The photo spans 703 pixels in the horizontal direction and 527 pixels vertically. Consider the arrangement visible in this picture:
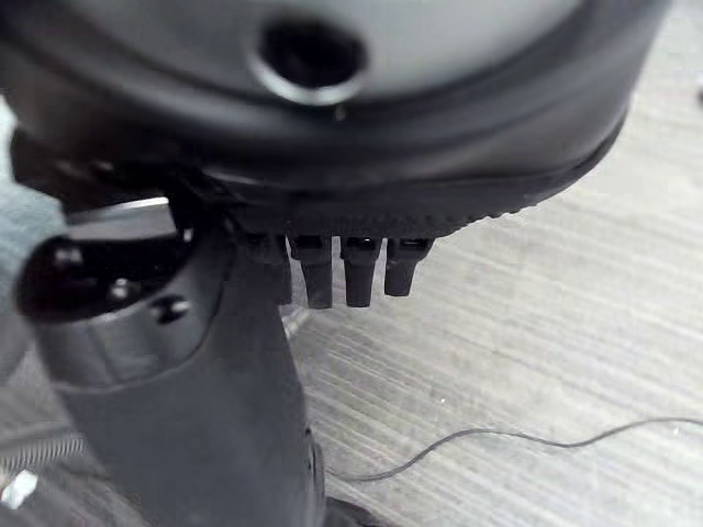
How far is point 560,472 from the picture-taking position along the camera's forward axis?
0.55 meters

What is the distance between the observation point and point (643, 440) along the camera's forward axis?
56.2cm

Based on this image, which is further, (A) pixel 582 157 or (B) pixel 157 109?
(A) pixel 582 157

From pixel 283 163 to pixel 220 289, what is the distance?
2.8cm

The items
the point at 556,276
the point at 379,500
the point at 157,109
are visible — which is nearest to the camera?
the point at 157,109

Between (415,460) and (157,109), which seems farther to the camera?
(415,460)

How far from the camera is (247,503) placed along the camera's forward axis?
8.3cm

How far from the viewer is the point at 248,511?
8.7 cm

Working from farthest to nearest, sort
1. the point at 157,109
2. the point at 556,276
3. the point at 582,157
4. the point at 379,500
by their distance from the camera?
1. the point at 556,276
2. the point at 379,500
3. the point at 582,157
4. the point at 157,109

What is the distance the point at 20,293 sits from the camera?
0.05m

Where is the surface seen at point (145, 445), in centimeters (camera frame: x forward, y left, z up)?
(6.1, 3.7, -3.1)

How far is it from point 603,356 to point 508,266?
0.24m

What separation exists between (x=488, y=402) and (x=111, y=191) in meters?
0.69

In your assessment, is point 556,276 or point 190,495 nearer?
point 190,495

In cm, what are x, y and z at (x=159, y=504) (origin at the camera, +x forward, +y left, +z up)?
(9.4, 5.4, -6.5)

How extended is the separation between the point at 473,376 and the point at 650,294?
401 mm

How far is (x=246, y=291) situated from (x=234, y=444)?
1.30 inches

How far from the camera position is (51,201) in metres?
0.14

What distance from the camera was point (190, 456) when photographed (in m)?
0.07

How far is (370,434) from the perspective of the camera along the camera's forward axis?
606 millimetres

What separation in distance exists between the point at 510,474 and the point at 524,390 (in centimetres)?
14.6

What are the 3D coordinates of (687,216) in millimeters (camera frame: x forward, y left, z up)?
(732, -747, 130)

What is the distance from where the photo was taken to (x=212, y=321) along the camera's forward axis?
0.204 feet
